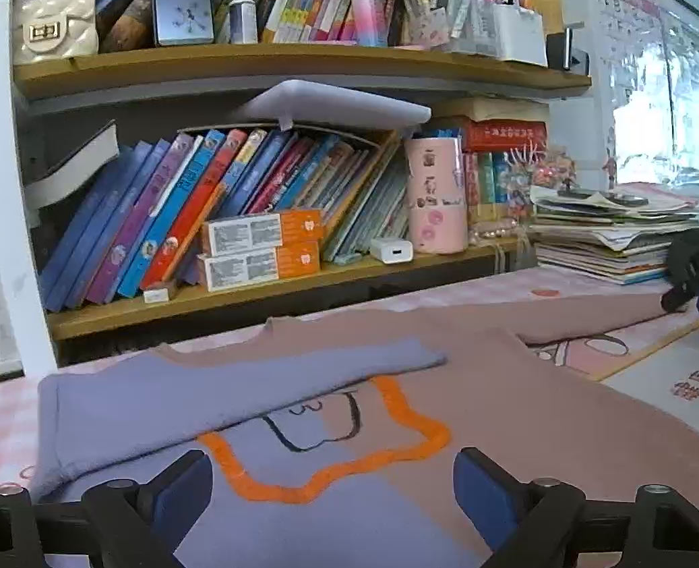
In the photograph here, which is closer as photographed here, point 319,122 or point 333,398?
point 333,398

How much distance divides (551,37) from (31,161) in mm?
904

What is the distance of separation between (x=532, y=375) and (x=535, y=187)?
56.5 centimetres

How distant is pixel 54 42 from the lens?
44.1 cm

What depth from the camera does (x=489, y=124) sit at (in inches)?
33.46

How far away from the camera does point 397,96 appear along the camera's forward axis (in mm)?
820

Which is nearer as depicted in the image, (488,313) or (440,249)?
(488,313)

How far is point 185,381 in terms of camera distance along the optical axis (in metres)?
0.389

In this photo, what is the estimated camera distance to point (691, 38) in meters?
1.592

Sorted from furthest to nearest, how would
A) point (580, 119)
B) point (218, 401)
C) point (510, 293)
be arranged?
1. point (580, 119)
2. point (510, 293)
3. point (218, 401)

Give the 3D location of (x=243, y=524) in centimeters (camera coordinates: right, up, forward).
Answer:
(-5.2, -11.7, 22.2)

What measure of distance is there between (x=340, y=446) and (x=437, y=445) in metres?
0.058

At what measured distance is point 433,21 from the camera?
2.226 feet

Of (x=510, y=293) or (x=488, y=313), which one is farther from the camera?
(x=510, y=293)

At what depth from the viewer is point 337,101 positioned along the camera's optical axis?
0.583m

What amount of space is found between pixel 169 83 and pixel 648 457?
667 mm

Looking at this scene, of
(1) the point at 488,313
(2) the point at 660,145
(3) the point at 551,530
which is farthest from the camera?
(2) the point at 660,145

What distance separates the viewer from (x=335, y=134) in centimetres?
69.3

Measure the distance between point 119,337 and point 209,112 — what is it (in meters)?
0.340

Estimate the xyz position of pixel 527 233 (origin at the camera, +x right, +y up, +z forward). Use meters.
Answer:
(0.294, 0.087, 0.797)

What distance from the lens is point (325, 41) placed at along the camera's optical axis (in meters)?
0.674

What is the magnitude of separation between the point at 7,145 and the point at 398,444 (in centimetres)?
47.5

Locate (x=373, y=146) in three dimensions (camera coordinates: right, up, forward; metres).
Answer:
(0.036, 0.201, 0.719)
